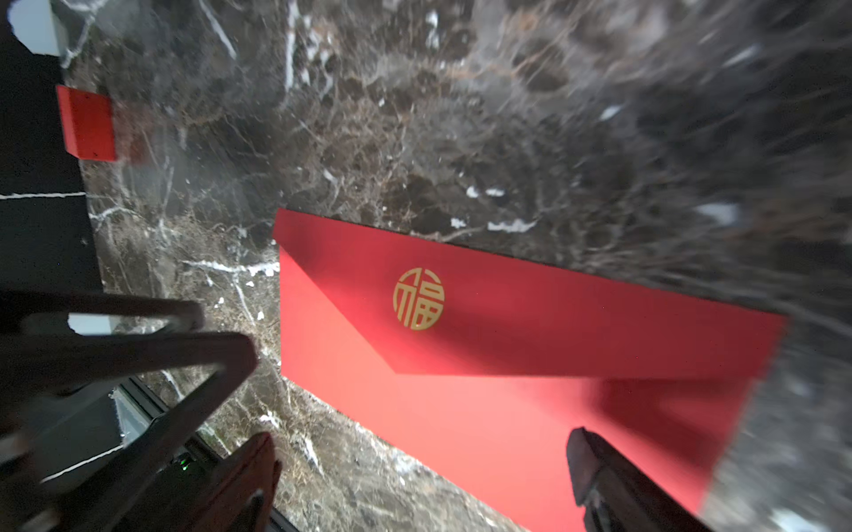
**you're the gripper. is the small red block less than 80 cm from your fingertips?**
yes

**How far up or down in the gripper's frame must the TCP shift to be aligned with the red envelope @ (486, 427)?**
2.9 cm down

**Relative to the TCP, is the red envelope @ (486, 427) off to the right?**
yes

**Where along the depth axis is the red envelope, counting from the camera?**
13.3 cm

